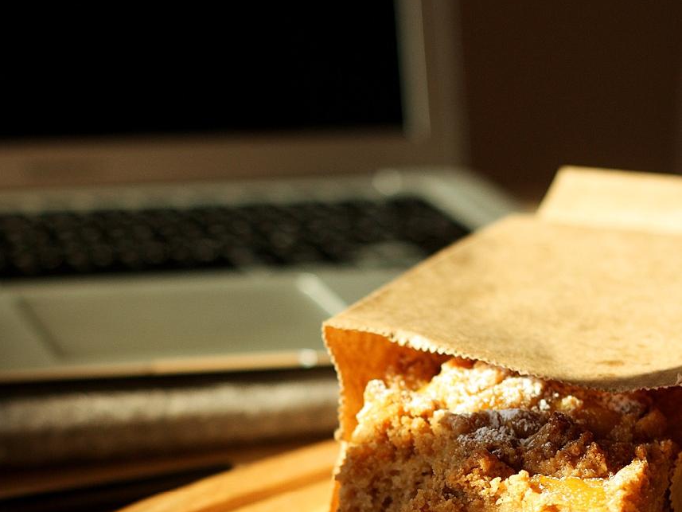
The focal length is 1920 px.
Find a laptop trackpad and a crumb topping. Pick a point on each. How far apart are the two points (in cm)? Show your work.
Laptop trackpad: at (180, 318), depth ~ 72.0 cm
Crumb topping: at (519, 419), depth ~ 53.1 cm
Difference in the image plane ~ 11.1 cm
Depth difference = 72.0 - 53.1 = 18.9 cm
Straight-line distance = sqrt(difference in the image plane**2 + depth difference**2) = sqrt(11.1**2 + 18.9**2) = 21.9 cm
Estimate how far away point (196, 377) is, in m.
0.681
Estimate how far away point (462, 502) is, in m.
0.513
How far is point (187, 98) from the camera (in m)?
0.897
